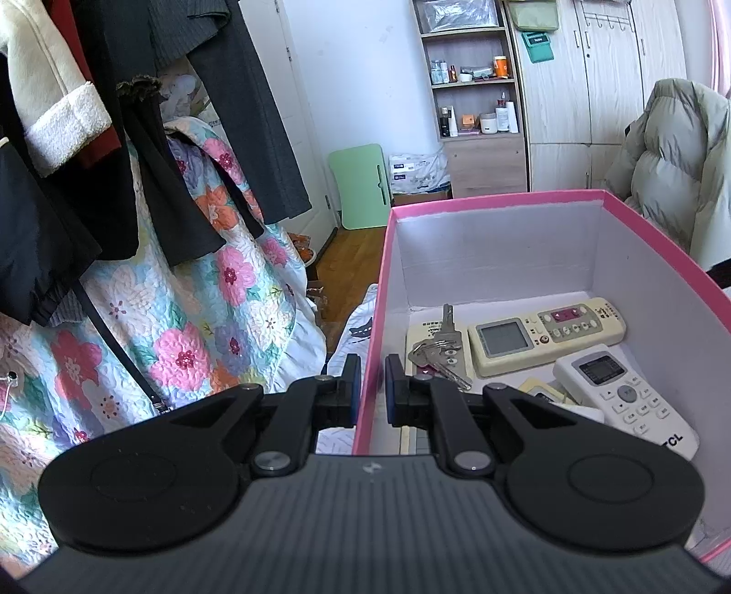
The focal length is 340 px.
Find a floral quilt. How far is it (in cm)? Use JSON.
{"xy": [227, 318], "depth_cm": 88.6}
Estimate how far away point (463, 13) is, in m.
1.315
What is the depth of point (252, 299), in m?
0.968
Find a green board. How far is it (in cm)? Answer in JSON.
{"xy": [359, 170], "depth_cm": 225.2}
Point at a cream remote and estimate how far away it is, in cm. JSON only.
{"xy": [531, 339], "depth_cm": 24.7}
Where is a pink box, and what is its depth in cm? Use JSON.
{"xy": [508, 248], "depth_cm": 28.9}
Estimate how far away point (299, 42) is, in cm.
182.4
